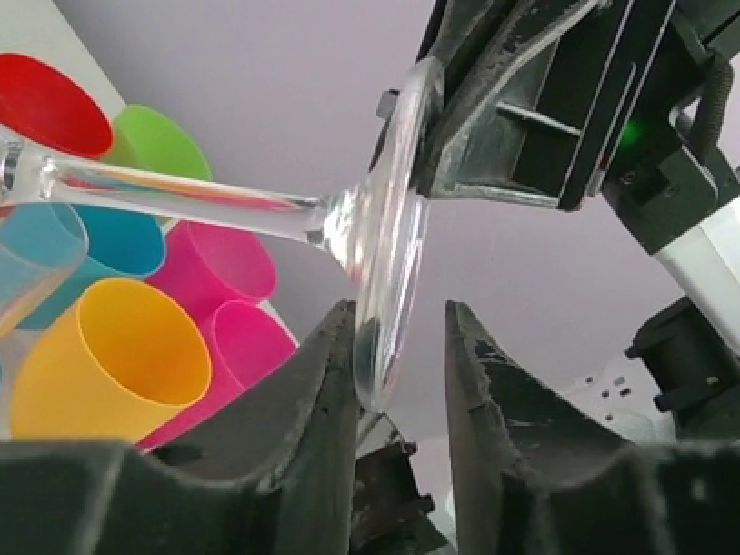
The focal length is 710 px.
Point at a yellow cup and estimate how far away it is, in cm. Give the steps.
Location: (133, 357)
Edge pixels: (28, 356), (209, 362)
Span in the image = √((209 - 28)² + (362 - 356)²) = 181 px
Real span ≈ 9.4 cm
Distance = focal length × real span / span in the image = 710 × 9.4 / 181 = 36.9 cm
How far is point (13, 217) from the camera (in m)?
0.290
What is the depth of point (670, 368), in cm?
48.9
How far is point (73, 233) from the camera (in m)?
0.311
